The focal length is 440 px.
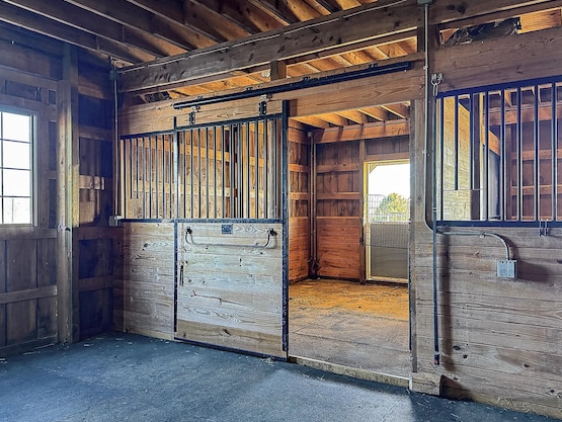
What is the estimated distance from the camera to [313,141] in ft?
24.0

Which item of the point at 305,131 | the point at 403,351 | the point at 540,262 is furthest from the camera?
the point at 305,131

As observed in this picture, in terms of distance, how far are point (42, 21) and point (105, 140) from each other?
45.3 inches

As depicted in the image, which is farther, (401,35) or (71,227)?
(71,227)

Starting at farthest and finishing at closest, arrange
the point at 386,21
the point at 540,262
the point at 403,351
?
the point at 403,351, the point at 386,21, the point at 540,262

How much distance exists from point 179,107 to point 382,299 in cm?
355

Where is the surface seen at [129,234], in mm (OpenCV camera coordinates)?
(-1486, 229, 4317)

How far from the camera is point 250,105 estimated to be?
3.60 meters

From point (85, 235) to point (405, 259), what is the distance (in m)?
4.60

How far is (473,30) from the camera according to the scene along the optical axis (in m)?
2.88

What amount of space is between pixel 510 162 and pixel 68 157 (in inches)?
215

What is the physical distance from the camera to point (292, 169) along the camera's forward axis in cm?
701

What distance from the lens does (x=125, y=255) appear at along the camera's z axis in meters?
4.34

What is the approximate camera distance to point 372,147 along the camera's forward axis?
6.90 metres

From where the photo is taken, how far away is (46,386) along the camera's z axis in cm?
296

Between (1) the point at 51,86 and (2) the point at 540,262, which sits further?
(1) the point at 51,86

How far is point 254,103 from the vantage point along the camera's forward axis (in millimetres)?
3585

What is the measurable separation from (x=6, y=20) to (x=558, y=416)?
14.8 ft

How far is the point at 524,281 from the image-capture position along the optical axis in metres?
2.49

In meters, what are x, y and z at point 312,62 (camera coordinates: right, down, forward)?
(0.32, -1.51, 4.43)

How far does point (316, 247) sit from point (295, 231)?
61 centimetres

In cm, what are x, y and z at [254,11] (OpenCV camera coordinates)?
(-21, -162, 356)

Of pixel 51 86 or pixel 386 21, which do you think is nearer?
pixel 386 21
